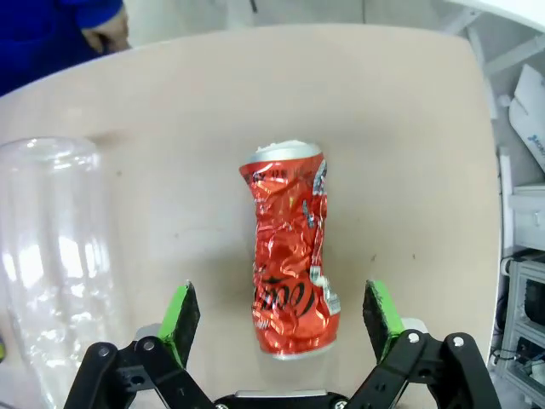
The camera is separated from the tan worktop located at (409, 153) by 0.22 meters.
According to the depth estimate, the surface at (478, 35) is 1.01 meters from the camera.
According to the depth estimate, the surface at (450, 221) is 0.22 meters from the camera.
